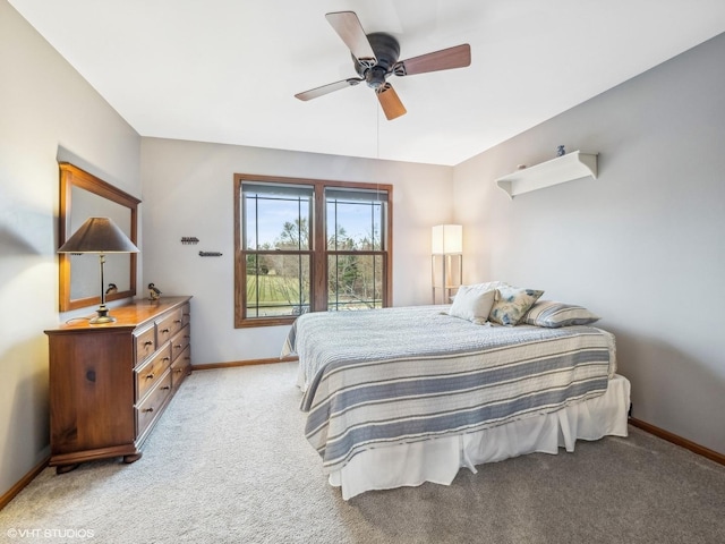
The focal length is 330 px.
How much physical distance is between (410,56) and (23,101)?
7.76 feet

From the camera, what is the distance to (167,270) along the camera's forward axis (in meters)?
3.72

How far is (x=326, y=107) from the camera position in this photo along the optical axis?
116 inches

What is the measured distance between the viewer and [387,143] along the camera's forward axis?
385 centimetres

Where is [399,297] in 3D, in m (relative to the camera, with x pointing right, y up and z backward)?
(0.51, -0.35, -4.61)

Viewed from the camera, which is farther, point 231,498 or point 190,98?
point 190,98

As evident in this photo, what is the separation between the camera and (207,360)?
386 cm

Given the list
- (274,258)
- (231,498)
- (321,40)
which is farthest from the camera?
(274,258)

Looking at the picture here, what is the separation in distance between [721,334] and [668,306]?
1.01 ft

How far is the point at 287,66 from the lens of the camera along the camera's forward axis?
236 cm

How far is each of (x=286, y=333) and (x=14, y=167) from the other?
2.82 meters

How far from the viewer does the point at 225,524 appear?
160 cm

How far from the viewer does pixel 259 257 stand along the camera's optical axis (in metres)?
4.09

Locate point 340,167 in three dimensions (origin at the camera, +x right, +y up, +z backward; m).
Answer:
(-0.29, 1.35, -4.29)

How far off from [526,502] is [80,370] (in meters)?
2.64

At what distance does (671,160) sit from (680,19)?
0.84 m

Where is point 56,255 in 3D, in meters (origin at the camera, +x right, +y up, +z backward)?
(-2.02, 0.11, -2.19)

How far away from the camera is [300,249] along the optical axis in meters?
4.22

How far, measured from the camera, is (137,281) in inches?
138

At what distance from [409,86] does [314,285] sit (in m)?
2.52

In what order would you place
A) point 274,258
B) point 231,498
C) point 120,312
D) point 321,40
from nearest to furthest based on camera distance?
point 231,498
point 321,40
point 120,312
point 274,258

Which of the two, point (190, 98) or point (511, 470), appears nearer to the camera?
point (511, 470)

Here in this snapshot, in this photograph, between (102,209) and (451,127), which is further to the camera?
(451,127)
